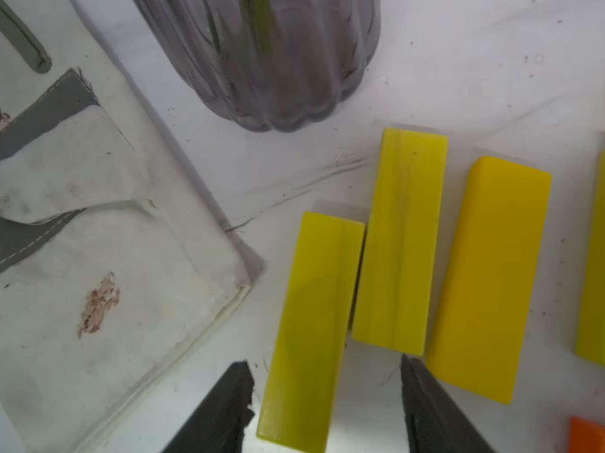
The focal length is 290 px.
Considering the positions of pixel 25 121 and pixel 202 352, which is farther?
pixel 25 121

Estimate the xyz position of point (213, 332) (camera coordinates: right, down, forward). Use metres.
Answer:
(-0.043, 0.048, 0.148)

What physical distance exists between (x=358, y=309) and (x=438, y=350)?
36mm

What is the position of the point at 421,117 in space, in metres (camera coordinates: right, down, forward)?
(0.063, -0.054, 0.147)

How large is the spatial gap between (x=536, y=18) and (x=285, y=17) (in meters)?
0.146

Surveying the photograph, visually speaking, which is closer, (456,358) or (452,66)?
(456,358)

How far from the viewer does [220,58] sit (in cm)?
11.3

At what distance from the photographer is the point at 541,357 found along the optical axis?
0.122m

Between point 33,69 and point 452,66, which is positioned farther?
point 33,69

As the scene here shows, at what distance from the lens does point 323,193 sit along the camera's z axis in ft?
0.494

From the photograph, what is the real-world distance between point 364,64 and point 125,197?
0.466ft

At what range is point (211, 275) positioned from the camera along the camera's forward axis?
148 mm

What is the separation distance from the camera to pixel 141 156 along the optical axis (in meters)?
0.163

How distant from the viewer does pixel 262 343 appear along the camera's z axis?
0.476 ft

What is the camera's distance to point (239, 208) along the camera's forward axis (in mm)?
157

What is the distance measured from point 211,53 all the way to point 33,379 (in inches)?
6.77

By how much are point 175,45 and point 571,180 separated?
0.611 ft

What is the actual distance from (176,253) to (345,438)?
115 mm

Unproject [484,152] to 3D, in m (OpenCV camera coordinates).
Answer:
(0.092, -0.035, 0.139)

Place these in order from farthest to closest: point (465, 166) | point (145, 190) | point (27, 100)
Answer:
point (27, 100), point (145, 190), point (465, 166)

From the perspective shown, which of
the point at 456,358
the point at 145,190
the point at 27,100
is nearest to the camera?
the point at 456,358

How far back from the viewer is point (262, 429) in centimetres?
12.6

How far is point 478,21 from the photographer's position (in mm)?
149
